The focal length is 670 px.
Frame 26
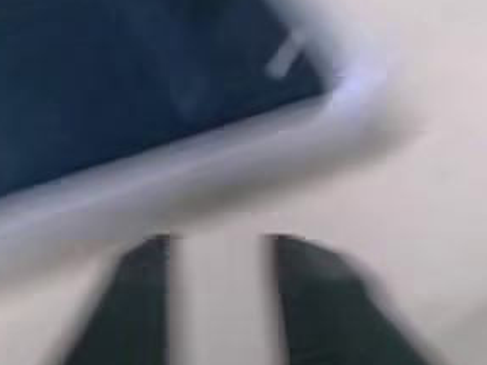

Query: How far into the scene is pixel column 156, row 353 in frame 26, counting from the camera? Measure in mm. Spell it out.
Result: sixty-nine millimetres
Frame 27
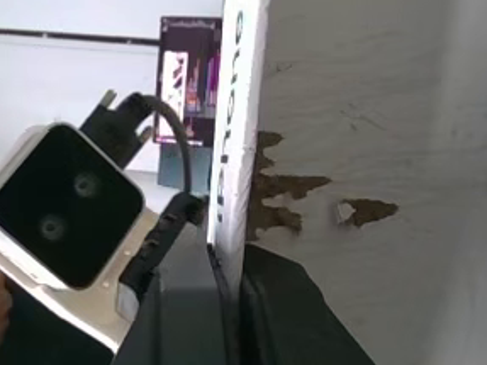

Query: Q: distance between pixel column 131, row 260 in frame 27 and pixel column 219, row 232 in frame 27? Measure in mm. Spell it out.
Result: one hundred twenty-two millimetres
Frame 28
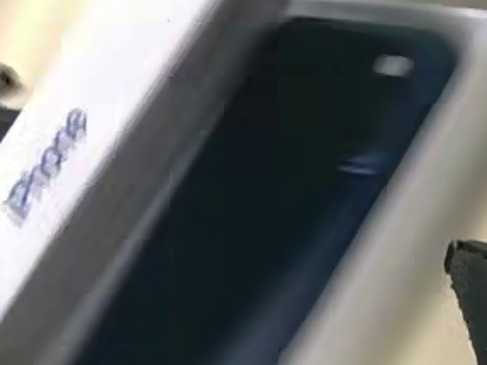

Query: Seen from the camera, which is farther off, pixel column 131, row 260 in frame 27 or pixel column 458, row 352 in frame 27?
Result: pixel column 131, row 260 in frame 27
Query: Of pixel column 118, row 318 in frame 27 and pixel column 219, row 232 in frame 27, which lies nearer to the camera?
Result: pixel column 219, row 232 in frame 27
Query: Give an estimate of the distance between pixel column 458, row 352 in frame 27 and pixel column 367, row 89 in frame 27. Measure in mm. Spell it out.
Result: fifty-nine millimetres
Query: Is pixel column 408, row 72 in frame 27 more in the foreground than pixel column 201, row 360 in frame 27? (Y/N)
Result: N
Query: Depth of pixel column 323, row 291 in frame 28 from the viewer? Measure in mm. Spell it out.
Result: one hundred sixty-four millimetres
